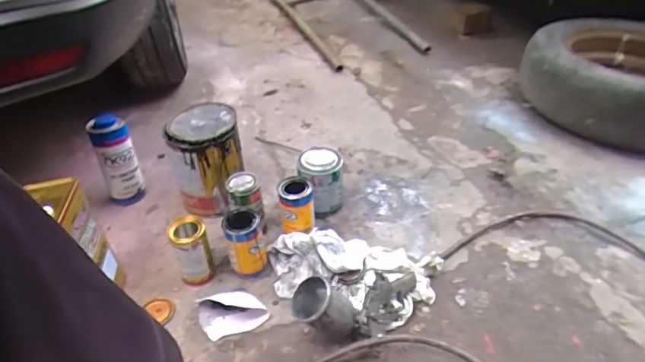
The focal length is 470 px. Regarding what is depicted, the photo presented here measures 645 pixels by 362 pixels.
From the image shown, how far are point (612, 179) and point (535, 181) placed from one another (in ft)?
0.715

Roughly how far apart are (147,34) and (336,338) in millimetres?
1015

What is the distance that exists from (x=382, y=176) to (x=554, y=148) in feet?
1.701

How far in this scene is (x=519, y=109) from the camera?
1.388 metres

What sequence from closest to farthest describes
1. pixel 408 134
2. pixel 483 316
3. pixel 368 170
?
pixel 483 316 < pixel 368 170 < pixel 408 134

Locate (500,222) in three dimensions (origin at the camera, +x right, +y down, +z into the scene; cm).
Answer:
(38.8, 9.0, 101.5)

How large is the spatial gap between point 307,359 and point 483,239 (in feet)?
1.471

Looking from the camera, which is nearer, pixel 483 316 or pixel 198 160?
pixel 483 316

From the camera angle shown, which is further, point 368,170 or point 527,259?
point 368,170

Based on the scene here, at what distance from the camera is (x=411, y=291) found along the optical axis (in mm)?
865

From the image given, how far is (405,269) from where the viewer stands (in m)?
0.889

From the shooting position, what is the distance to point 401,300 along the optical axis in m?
0.841

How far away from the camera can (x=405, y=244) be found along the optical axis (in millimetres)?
983

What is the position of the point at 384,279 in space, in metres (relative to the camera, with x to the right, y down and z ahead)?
(0.109, 0.172, 0.814)

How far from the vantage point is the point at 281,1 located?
2.209 meters

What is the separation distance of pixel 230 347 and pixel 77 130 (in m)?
0.772

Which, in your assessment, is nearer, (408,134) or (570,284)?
(570,284)

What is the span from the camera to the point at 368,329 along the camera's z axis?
80.4 cm

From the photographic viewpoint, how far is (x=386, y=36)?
6.829 feet

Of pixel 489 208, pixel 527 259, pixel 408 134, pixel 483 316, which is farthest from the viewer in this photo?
pixel 408 134

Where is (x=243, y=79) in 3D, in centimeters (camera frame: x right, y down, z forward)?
(-27.9, -36.0, 165.0)

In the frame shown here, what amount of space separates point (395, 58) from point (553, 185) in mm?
742

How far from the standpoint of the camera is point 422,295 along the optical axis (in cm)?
86.1
